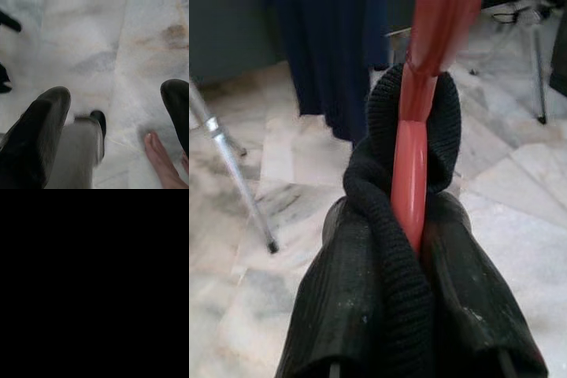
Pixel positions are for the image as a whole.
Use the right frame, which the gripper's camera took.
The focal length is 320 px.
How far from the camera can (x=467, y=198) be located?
0.93 metres

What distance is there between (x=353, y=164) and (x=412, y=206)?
0.079ft

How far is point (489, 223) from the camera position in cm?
87.5

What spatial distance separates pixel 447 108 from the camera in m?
0.08

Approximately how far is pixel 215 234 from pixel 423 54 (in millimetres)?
938

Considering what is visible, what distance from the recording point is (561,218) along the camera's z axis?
88.4cm

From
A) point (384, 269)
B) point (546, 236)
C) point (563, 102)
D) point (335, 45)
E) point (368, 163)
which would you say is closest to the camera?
point (384, 269)

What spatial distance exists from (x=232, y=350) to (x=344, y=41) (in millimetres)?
711

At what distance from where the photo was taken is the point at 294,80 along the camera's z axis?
2.840 feet

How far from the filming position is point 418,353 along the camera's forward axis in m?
0.06

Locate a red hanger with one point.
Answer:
[414, 158]

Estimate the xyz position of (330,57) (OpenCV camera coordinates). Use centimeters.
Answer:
(-10.8, -30.1, 72.4)

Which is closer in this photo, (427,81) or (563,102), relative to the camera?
(427,81)

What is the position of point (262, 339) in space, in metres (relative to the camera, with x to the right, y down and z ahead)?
(-0.258, 0.338, 0.702)

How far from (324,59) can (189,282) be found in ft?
2.12

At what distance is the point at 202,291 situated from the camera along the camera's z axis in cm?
77.3

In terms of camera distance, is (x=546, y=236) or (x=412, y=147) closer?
(x=412, y=147)

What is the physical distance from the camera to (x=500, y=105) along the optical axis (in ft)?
3.94
